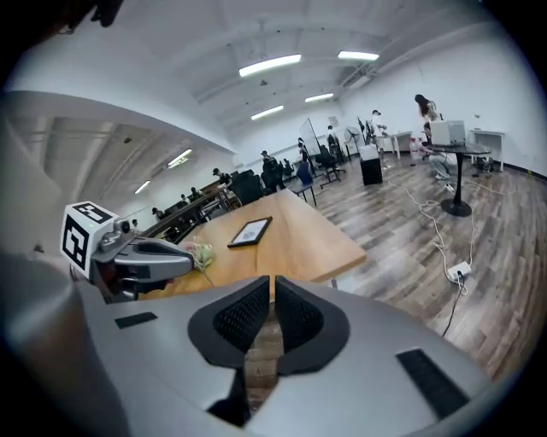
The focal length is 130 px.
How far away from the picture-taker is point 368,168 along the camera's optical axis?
2.153 metres

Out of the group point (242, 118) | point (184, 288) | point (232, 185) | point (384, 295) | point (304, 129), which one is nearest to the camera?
point (184, 288)

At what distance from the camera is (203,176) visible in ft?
17.174

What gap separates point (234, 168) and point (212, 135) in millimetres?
2463

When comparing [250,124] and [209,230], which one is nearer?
[209,230]

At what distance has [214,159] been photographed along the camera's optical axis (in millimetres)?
5078

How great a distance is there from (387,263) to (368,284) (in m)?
0.275

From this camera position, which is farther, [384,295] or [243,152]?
[243,152]

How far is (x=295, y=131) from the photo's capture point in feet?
16.964

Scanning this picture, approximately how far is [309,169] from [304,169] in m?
0.140

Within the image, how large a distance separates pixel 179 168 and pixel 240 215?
19.679 ft

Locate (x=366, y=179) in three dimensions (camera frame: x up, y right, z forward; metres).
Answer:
(0.712, 1.876, 2.295)

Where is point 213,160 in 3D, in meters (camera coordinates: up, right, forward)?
(2.370, -2.718, 5.083)

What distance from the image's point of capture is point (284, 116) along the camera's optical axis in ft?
15.904

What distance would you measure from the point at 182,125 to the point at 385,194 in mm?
3520

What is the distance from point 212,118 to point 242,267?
4896mm

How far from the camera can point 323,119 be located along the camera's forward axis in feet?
16.399

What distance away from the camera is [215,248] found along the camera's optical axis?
1.896ft

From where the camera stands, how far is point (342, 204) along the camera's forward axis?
2.078 metres

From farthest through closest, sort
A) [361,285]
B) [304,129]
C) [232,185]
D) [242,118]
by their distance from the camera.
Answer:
[242,118] → [304,129] → [232,185] → [361,285]

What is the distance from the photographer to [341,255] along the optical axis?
0.893 feet

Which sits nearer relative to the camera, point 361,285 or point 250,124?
point 361,285

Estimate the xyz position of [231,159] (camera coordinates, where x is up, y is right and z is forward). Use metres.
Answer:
(2.412, -1.935, 5.237)
